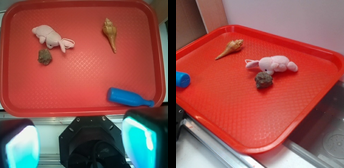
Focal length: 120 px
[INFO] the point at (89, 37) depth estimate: 11.9 inches
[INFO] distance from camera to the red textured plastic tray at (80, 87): 11.5 inches
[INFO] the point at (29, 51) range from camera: 11.6 inches
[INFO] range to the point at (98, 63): 11.7 inches
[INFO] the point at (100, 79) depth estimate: 11.6 inches
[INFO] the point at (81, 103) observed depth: 11.3 inches
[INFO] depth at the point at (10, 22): 11.7 inches
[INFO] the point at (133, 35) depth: 12.1 inches
